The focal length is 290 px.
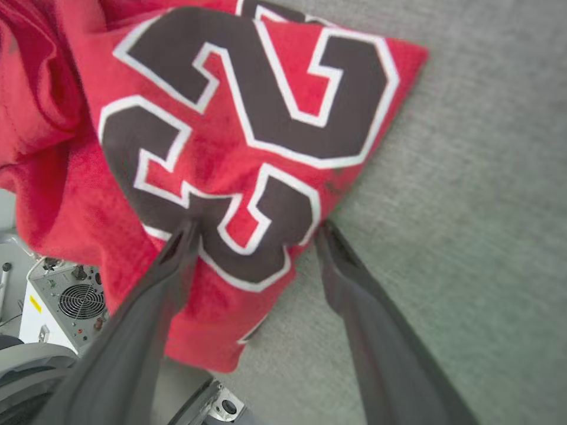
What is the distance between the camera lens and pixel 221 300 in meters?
0.108

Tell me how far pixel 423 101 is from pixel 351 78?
0.026 metres

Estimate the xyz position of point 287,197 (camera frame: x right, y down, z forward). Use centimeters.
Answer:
(0.1, -0.5, 9.1)

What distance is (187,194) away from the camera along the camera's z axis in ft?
0.317

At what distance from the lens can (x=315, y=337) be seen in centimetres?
13.2

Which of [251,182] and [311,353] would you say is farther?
[311,353]

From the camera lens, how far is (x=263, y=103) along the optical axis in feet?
0.303

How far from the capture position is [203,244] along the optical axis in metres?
0.105

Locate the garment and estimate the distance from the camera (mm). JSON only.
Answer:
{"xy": [231, 129], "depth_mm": 95}

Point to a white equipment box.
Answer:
[65, 301]

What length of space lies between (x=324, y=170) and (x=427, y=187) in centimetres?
3.5

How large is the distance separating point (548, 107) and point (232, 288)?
0.110 metres

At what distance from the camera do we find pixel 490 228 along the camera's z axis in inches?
3.65

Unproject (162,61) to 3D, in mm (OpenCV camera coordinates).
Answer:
(-39, -50, 89)

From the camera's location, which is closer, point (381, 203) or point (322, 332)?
point (381, 203)

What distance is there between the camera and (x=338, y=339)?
0.126m

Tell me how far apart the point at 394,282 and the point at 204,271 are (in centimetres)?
6.9

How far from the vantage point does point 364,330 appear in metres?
0.071

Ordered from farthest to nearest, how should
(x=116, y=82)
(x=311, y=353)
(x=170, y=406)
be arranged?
(x=170, y=406) > (x=311, y=353) > (x=116, y=82)
